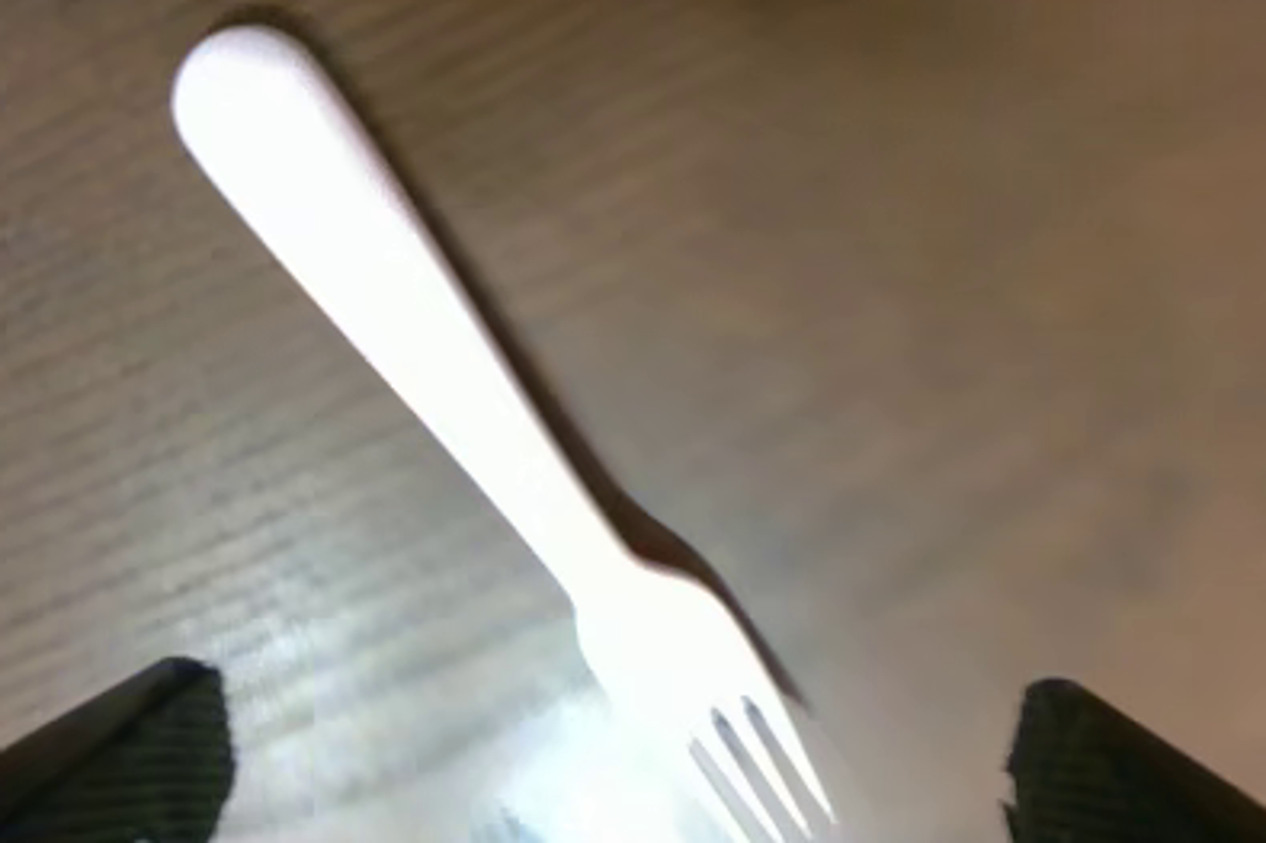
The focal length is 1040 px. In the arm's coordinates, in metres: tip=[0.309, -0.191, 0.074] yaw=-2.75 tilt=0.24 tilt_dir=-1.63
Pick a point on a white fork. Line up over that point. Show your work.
White fork: at (277, 139)
Spot straight below the gripper: (561, 477)
Gap right in the image ≈ -0.042 m
Gap up in the image ≈ 0.055 m
Image right, in the arm's axes = (cos(yaw), sin(yaw)) = (cos(-2.75), sin(-2.75)) = (-0.924, -0.382)
Image up, in the arm's axes = (-sin(yaw), cos(yaw)) = (0.382, -0.924)
Move = gap right · image right + gap up · image up = -0.042 · (-0.924, -0.382) + 0.055 · (0.382, -0.924) = (0.060, -0.035) m
Target = tip + move = (0.309, -0.191) + (0.060, -0.035) = (0.369, -0.226) m
Length of the move = √(0.060² + (-0.035)²) = 0.069 m
Lined up before moving (within 0.02 m)? 0.069 ≥ 0.02, so no
